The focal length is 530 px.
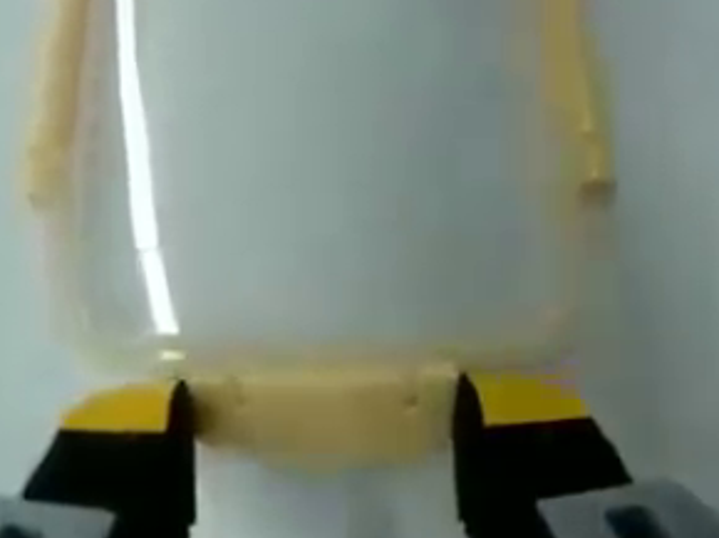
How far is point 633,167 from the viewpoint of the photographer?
13.5 cm

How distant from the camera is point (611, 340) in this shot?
0.134m

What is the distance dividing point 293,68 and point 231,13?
0.081 feet

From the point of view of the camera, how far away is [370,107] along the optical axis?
0.130 metres

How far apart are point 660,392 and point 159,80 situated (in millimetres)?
170

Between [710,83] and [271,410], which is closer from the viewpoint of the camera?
[271,410]

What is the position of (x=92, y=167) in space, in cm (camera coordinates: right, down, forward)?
(-7.2, -2.5, 12.6)

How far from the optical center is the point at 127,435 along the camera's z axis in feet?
0.281

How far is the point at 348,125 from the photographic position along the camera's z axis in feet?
0.426

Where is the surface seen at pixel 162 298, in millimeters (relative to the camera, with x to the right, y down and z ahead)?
(-49, 9, 127)

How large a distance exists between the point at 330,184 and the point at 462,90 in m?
0.043

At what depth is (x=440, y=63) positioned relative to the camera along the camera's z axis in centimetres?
13.2

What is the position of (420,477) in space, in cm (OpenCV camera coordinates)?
(1.6, 5.6, 13.0)

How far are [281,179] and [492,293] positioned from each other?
6.1 cm

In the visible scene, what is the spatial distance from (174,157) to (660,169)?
13.8 centimetres

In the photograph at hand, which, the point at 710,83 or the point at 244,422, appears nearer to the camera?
the point at 244,422

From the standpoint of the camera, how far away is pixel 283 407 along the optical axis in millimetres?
117

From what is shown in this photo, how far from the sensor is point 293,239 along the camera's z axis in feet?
0.424

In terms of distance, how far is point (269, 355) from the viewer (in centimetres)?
12.8
